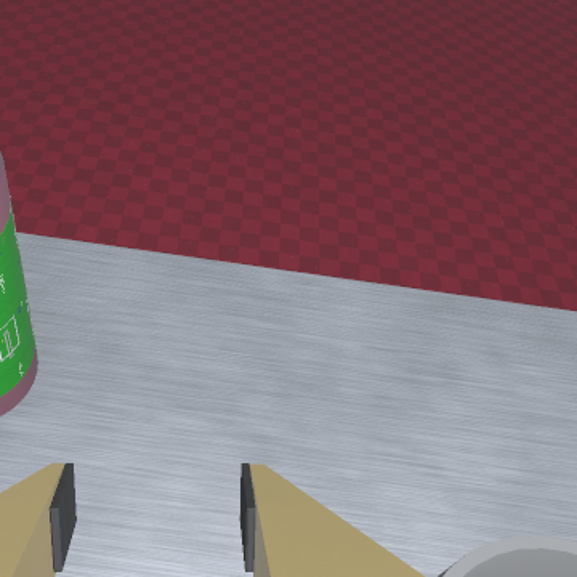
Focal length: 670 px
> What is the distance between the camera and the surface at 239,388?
0.309 m or so.
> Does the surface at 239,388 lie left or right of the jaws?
Right, as far as I can tell.
